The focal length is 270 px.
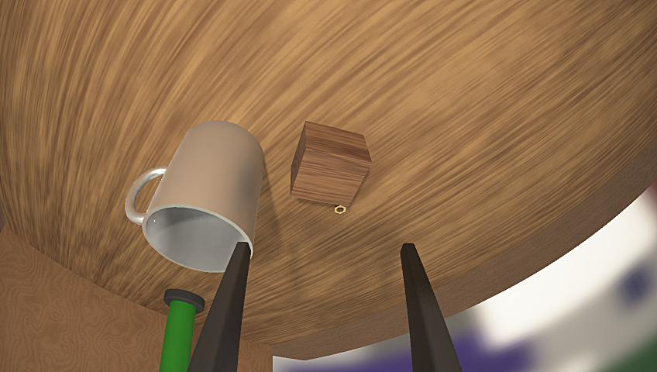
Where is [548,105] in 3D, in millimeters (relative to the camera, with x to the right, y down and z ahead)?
(254, -92, 234)

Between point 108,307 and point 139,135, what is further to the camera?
point 108,307

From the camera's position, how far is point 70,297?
39.2 centimetres

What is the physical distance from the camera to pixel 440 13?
0.174 metres

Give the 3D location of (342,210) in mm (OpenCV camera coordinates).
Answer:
(16, 28, 318)

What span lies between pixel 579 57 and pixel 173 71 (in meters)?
0.413

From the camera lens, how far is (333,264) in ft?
1.360

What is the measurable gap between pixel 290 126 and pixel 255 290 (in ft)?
1.136

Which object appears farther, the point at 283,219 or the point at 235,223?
the point at 283,219

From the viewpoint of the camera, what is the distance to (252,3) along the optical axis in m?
0.163

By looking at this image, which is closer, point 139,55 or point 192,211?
point 139,55

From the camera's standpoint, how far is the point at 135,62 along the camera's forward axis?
0.581 feet

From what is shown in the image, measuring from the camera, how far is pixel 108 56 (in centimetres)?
16.7

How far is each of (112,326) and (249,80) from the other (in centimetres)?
65.7

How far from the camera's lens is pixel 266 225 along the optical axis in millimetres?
335

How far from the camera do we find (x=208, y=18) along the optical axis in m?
0.166

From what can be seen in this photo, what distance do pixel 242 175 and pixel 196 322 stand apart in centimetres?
61.3
